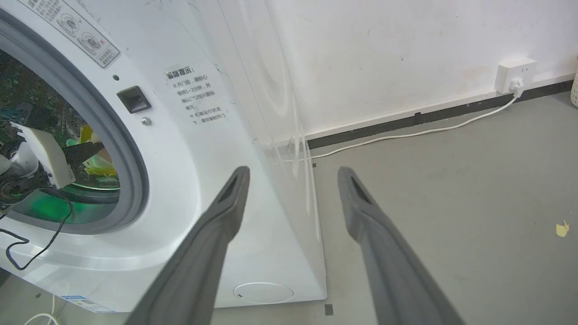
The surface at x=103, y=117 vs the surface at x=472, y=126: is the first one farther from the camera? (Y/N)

N.

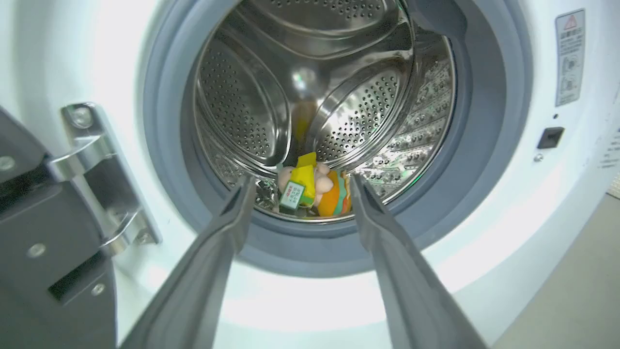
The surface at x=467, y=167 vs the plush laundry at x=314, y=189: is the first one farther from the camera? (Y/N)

N.

